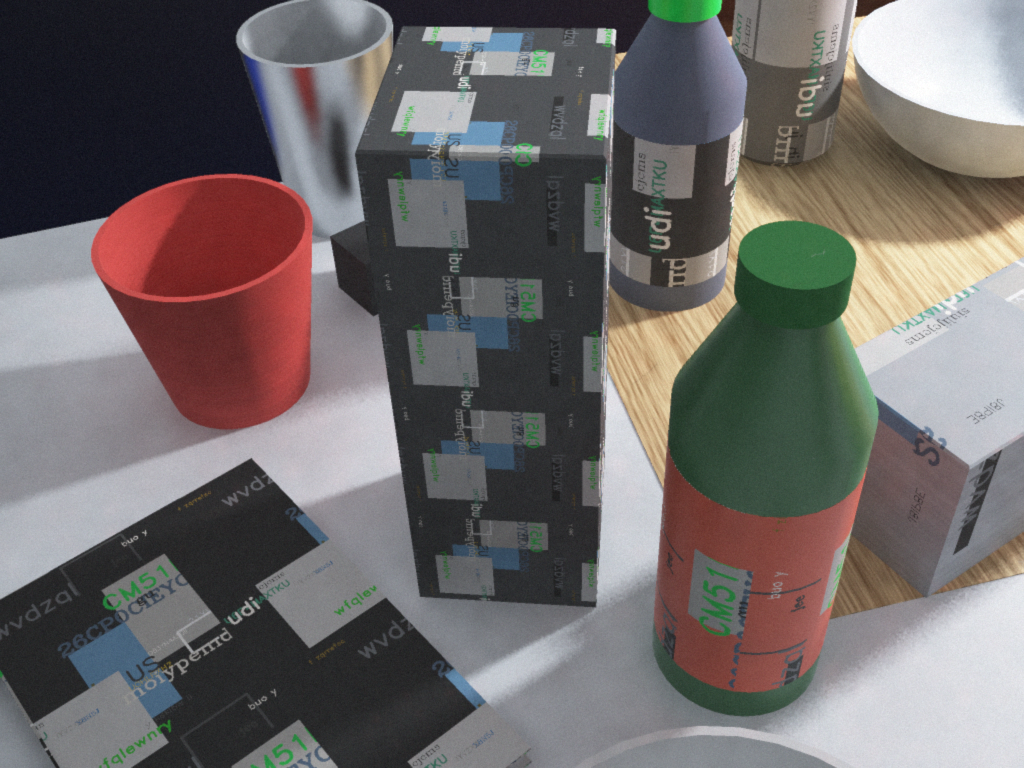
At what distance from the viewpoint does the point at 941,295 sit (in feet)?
1.83

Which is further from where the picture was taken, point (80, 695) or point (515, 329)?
point (80, 695)

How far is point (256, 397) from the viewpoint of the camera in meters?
0.50

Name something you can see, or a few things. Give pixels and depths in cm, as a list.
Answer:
- bottle (763, 477): 31.6 cm
- cup (228, 333): 46.2 cm

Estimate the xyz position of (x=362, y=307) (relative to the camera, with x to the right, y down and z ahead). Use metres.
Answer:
(-0.073, -0.038, 0.569)

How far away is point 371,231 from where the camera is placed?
32.4 centimetres

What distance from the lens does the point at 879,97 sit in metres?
0.61

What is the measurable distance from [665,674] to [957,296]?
0.18m

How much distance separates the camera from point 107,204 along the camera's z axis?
0.99 m

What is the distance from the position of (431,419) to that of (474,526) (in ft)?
0.17

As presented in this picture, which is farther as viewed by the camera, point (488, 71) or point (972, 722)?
point (972, 722)

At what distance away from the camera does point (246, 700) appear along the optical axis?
1.304 ft

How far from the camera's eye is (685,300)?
0.55 meters

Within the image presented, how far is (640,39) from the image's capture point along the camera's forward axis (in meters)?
0.49

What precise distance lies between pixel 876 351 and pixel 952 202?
23.2 cm

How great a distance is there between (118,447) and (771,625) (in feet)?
0.96

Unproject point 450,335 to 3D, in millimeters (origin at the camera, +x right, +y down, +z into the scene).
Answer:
(-18, -15, 347)

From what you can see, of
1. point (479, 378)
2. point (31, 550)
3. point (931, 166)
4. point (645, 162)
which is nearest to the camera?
point (479, 378)
